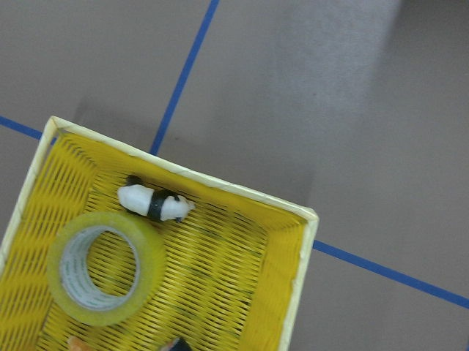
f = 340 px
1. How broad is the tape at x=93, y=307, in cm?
11.0 cm
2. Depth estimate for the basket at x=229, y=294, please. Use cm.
36.2 cm
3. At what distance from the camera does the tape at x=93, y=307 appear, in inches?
12.8 in
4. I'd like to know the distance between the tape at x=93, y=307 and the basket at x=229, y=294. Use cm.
13.5 cm
